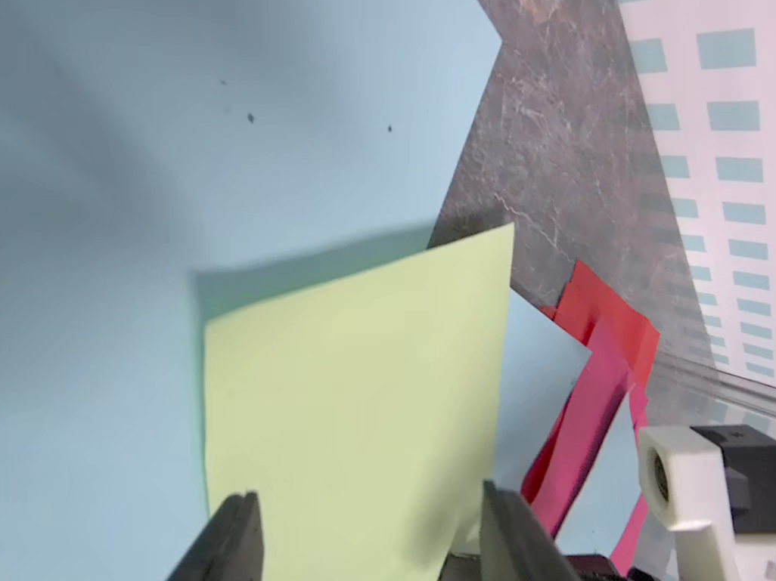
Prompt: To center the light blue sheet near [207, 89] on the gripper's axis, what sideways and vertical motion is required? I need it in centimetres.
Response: Shift 3.9 cm to the left and 6.3 cm up.

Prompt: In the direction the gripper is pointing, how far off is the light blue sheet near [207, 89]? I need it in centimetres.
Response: Something like 6.6 cm.

